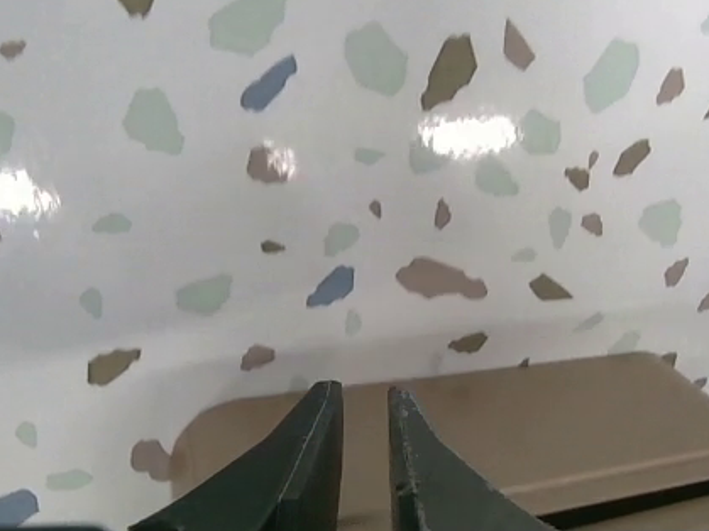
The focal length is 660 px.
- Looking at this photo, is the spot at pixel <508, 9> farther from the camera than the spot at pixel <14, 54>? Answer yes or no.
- Yes.
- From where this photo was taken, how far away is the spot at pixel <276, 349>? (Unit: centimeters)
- Depth: 18.9 centimeters.
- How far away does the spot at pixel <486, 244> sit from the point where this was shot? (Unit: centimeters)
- Roughly 19.4 centimeters.
